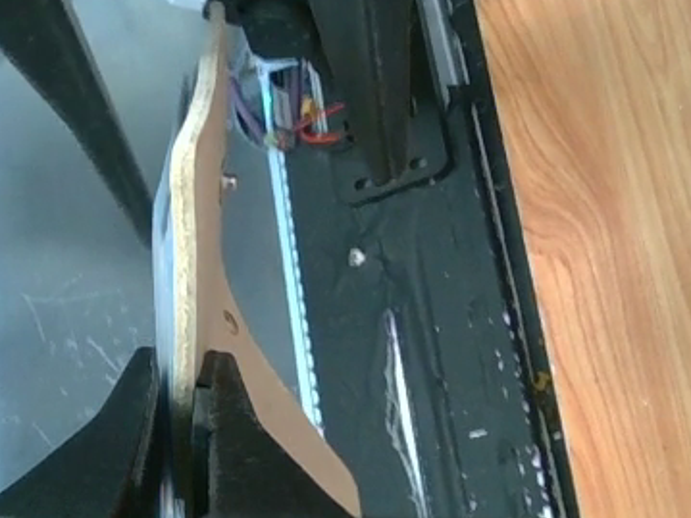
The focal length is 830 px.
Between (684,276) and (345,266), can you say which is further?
(345,266)

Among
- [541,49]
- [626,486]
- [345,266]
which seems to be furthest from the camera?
[345,266]

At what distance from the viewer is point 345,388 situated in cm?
47.0

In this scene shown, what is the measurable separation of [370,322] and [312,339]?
0.126ft

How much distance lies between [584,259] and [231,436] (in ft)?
1.129

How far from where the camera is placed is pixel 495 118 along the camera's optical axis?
0.458 meters

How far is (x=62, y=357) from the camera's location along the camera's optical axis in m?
0.600

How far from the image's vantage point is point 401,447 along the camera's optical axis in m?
0.447

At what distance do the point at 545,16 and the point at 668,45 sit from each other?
6.5 cm

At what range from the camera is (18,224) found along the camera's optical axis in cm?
66.5

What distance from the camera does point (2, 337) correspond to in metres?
0.646

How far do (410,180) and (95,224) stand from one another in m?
0.268

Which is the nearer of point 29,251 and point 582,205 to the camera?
point 582,205

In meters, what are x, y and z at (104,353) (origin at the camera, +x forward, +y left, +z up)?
(0.575, 0.172, -0.067)

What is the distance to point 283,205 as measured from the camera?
518 millimetres

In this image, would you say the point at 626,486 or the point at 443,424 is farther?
the point at 443,424

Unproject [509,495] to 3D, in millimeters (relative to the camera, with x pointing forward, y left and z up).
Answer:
(417, -77, -115)

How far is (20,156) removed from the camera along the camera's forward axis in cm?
67.9

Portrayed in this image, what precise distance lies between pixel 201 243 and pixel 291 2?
0.285 metres

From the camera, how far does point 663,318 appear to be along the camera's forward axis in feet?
1.299

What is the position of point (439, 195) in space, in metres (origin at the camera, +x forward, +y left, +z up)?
(0.464, -0.049, 0.035)

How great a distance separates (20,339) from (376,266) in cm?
32.3

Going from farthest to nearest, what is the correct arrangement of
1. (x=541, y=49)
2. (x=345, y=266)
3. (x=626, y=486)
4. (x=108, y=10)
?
(x=108, y=10)
(x=345, y=266)
(x=541, y=49)
(x=626, y=486)
